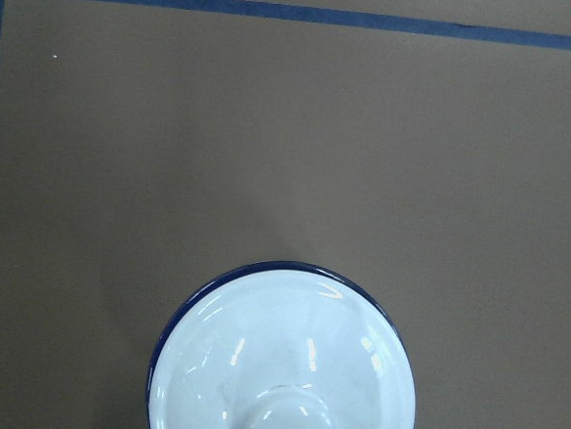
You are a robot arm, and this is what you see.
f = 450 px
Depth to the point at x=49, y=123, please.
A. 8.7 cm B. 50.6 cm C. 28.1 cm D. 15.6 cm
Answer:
C.
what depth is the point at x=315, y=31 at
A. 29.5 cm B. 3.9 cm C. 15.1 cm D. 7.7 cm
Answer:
A.
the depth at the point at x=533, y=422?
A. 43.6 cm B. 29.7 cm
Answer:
B.
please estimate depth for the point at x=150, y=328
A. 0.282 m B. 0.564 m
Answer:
A.
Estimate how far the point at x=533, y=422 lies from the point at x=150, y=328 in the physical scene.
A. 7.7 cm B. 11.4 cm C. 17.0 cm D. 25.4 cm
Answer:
D.
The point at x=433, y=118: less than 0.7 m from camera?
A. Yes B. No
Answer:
A.
